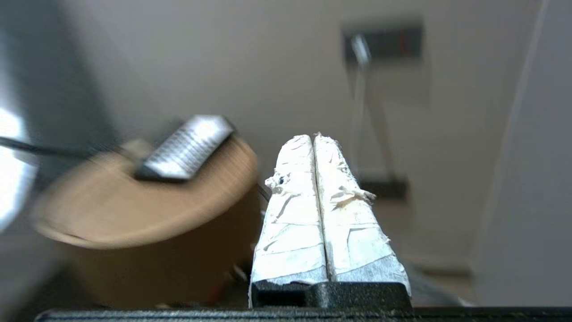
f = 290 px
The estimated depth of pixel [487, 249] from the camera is 82 cm.
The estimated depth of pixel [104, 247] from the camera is 43 cm.
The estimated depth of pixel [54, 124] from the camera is 75 cm.
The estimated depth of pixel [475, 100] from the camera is 68 cm.
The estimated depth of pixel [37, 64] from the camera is 71 cm.
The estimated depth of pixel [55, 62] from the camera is 75 cm.
